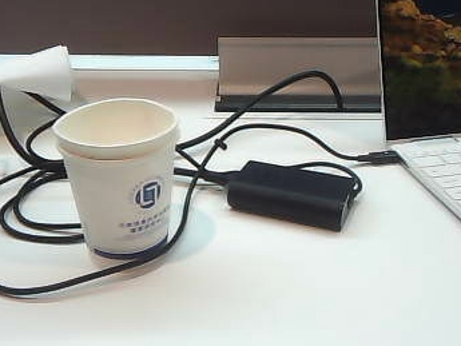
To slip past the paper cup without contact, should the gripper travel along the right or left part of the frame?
right
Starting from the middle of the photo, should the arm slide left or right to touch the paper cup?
left
